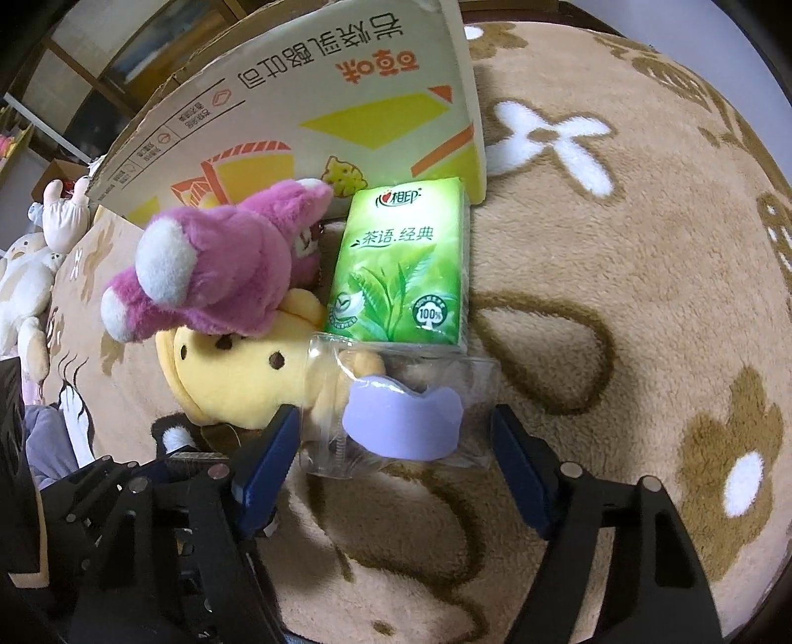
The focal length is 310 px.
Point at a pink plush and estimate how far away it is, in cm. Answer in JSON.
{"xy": [216, 271], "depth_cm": 7.0}
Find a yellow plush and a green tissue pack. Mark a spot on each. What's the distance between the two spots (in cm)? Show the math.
Yellow plush: pixel (237, 381), depth ≈ 10.7 cm
Green tissue pack: pixel (400, 283), depth ≈ 10.6 cm
Difference across the image ≈ 7.3 cm
Depth difference = 10.7 − 10.6 = 0.1 cm
Straight-line distance = √(difference across the image² + depth difference²) = √(7.3² + 0.1²) = 7.3 cm
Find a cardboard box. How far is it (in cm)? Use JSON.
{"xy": [356, 94], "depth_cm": 7.9}
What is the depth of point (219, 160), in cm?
10.7
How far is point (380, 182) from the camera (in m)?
0.126
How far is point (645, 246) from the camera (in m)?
0.105
